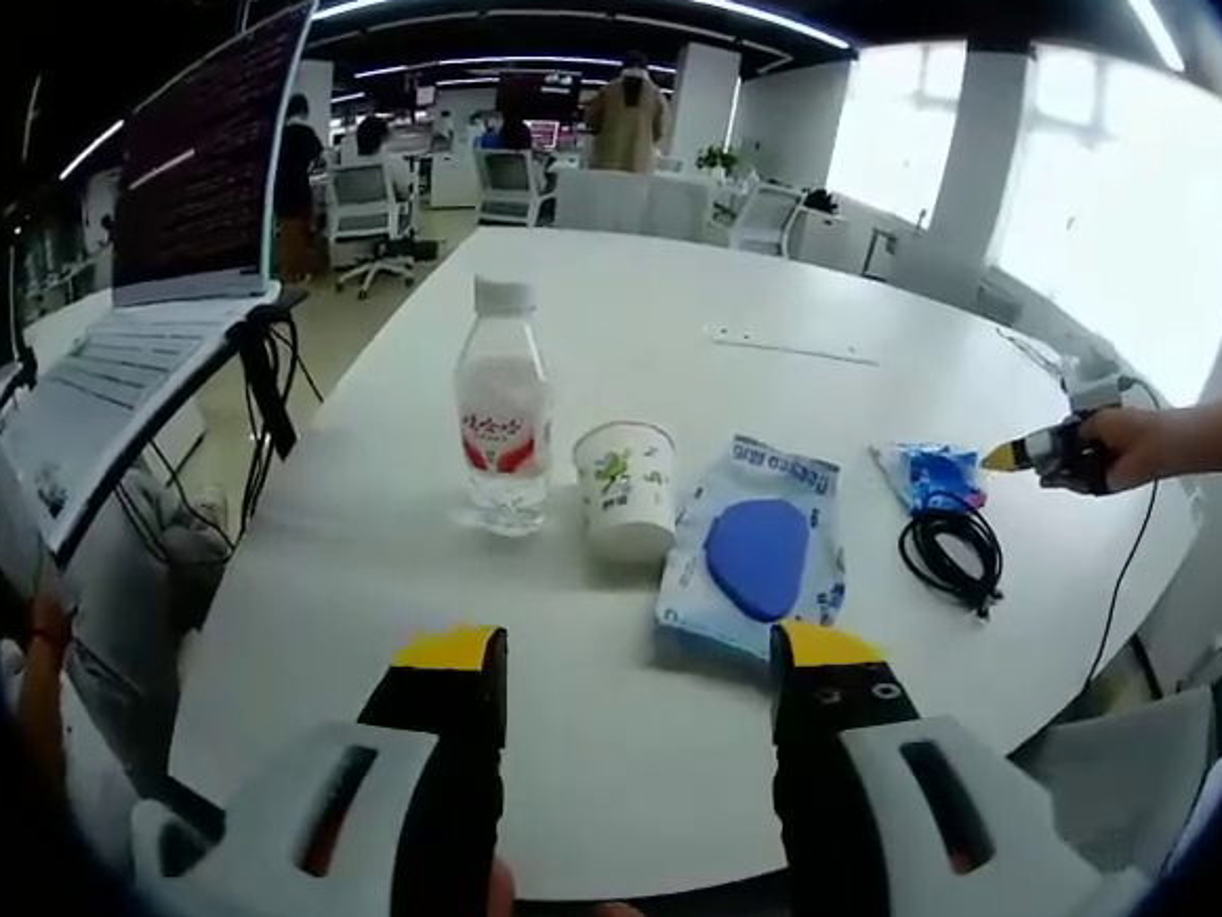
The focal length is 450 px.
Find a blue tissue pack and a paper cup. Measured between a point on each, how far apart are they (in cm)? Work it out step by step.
Blue tissue pack: at (756, 560), depth: about 29.0 cm
Paper cup: at (623, 459), depth: about 28.2 cm
Offset across the image: about 11.5 cm
Depth offset = 29.0 - 28.2 = 0.8 cm
Total distance = sqrt(offset across the image^2 + depth offset^2) = sqrt(11.5^2 + 0.8^2) = 11.5 cm
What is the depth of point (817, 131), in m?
3.875
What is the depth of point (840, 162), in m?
3.633
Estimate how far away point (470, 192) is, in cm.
429.1
